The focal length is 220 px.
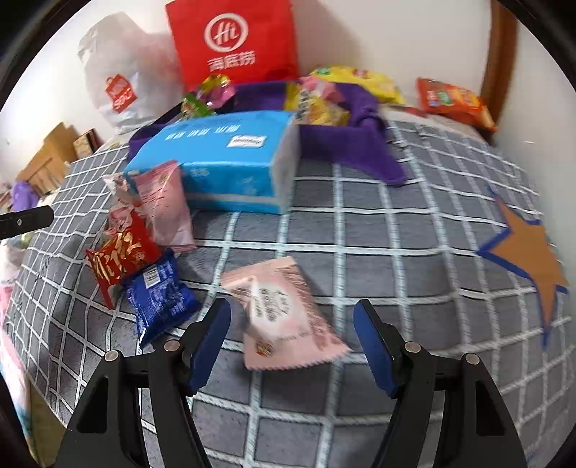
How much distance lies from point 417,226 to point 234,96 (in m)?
0.301

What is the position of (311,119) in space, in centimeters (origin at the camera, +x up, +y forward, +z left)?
(13.5, 21.1, -2.0)

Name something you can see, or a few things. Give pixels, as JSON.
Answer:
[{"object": "pink packet", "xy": [284, 317]}]

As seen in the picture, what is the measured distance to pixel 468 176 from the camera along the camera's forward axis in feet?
0.639

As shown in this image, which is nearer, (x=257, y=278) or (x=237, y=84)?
(x=257, y=278)

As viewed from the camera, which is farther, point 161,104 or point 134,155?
point 161,104

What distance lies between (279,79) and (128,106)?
0.346m

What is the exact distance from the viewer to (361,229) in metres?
0.164

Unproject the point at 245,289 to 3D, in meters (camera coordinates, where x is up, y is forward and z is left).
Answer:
(-0.027, 0.128, 0.028)

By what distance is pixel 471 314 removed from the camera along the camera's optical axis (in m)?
0.110

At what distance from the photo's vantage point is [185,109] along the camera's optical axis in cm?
23.2

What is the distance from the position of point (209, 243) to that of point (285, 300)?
0.083 metres

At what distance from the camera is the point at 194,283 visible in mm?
148

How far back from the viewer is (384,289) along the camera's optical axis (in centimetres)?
13.5

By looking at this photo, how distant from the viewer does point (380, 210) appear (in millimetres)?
172

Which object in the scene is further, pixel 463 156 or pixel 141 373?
pixel 463 156

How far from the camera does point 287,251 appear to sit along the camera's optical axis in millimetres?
158

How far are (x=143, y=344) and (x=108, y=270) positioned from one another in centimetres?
6.7
